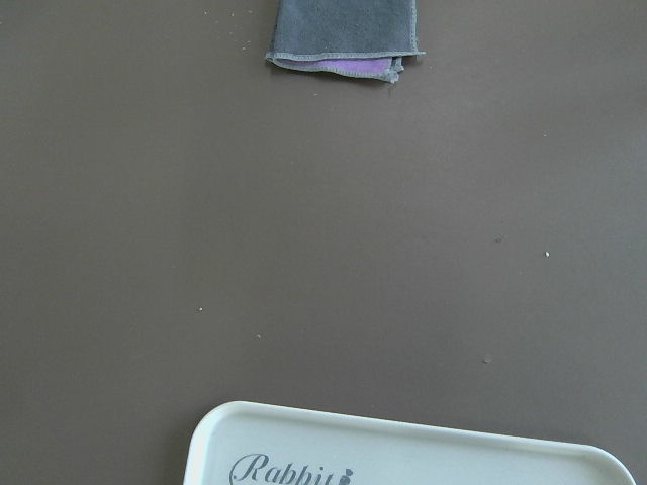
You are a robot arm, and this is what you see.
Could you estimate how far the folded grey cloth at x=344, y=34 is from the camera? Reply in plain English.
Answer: It's 41.9 centimetres away.
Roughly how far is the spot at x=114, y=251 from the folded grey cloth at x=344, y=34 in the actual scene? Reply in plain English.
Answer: Best guess: 27.5 centimetres.
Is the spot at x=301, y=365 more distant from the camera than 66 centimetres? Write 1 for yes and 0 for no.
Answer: 0
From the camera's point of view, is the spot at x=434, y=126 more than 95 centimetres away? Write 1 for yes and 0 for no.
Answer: 0
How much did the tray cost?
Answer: Can't tell from the photo.
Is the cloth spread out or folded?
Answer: The cloth is folded.
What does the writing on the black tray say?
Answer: The tray is white; it says "Rabbit".
